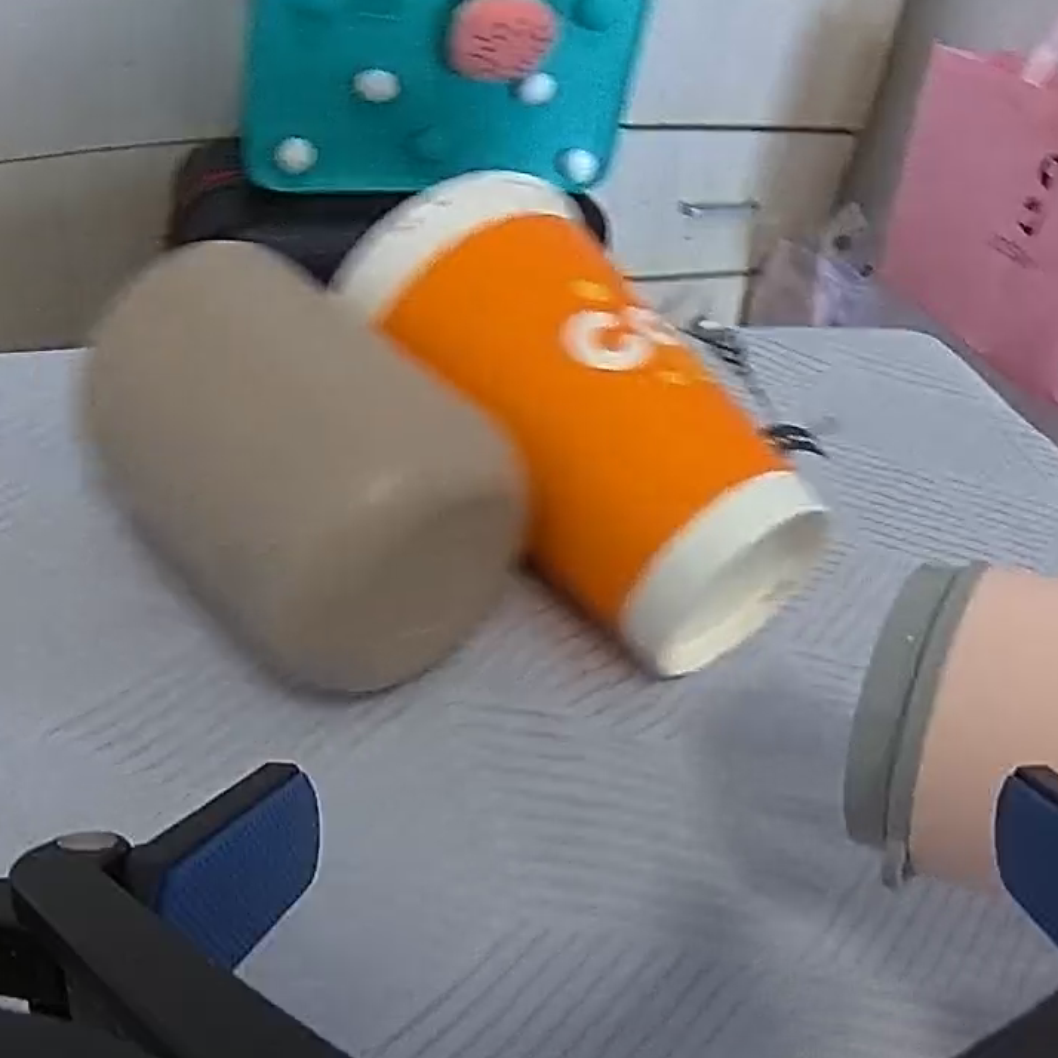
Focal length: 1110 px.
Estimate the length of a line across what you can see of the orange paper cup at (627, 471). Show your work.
True size ≈ 15.1 cm
Edges: (402, 207), (759, 627)
Size in the image = sqrt((759 - 402)^2 + (627 - 207)^2) = 551 px
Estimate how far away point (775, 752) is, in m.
0.277
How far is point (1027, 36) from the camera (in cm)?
96.3
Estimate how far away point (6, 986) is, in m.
0.082
